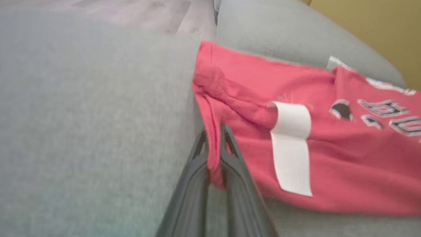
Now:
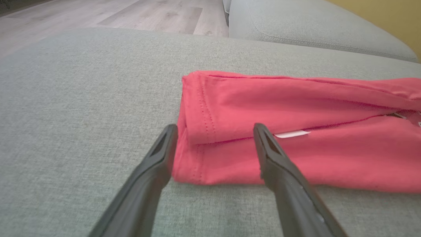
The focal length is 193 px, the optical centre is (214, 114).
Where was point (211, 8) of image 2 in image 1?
[200, 3]
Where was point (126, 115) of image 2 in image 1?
[19, 185]
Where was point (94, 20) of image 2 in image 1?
[69, 0]
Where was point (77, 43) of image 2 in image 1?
[4, 35]
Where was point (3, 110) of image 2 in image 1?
out of view
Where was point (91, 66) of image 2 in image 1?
[3, 76]
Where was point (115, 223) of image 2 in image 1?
on the gripper
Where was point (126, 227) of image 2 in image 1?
on the gripper
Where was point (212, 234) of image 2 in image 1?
out of view
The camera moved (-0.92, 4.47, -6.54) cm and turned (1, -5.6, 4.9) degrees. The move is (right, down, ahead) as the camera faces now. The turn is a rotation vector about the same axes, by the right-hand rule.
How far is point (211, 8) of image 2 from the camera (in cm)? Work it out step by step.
In image 1: (200, 3)
Lens distortion: small
Corrected for the turn = (200, 3) rotated by (-1, 5.6, -4.9) degrees = (210, 9)
Parallax in x = 210 - 211 = -1 px, too small to triangulate
Depth ≈ 213.2 cm
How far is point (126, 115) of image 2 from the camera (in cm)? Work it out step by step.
In image 1: (19, 185)
Lens distortion: too large to triangulate
Depth ≈ 16.6 cm
